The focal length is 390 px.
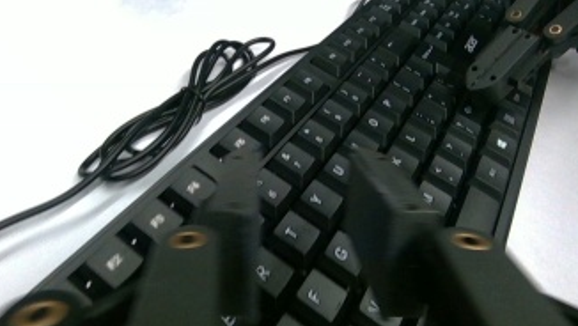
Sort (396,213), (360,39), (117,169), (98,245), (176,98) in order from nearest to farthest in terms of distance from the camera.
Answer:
1. (396,213)
2. (98,245)
3. (117,169)
4. (176,98)
5. (360,39)

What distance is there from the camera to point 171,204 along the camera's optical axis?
14.2 cm

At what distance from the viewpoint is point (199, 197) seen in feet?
0.47

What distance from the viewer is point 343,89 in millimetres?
200

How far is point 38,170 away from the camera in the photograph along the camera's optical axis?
6.30 inches

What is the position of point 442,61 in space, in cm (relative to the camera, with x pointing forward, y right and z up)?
(23.8, 9.3, 6.2)

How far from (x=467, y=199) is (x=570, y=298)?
0.06 meters

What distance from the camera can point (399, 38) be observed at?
242 mm

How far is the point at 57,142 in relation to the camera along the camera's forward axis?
0.559 ft

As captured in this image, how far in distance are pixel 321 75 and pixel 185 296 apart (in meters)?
0.17

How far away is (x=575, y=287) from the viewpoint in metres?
0.18

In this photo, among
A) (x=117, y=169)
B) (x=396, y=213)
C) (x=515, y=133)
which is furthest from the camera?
(x=515, y=133)

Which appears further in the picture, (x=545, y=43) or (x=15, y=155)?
(x=545, y=43)

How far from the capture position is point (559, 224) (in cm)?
19.9

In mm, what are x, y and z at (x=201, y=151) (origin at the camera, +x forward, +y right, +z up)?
(160, -37, 5)

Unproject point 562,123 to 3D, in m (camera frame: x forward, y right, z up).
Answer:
(0.254, 0.176, 0.026)

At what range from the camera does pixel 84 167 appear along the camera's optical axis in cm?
16.2

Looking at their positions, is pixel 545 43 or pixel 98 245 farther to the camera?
pixel 545 43

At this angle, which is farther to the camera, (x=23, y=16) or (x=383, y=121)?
(x=23, y=16)

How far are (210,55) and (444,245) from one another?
17.8 cm

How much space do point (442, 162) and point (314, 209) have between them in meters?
0.07

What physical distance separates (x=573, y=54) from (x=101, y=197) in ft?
1.18

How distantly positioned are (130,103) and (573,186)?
0.800 feet
